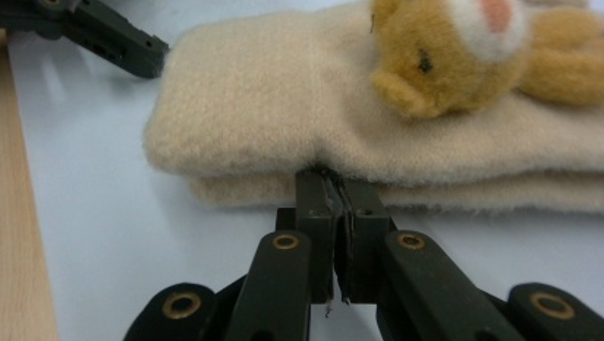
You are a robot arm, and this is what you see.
If you measured from the camera, would pixel (103,319) or pixel (151,106) be closer? pixel (103,319)
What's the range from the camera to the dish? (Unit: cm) Dish not visible
Which is the far one, pixel (337,53) or pixel (398,85)? pixel (337,53)
Where in the image can you see a bear? (459,47)
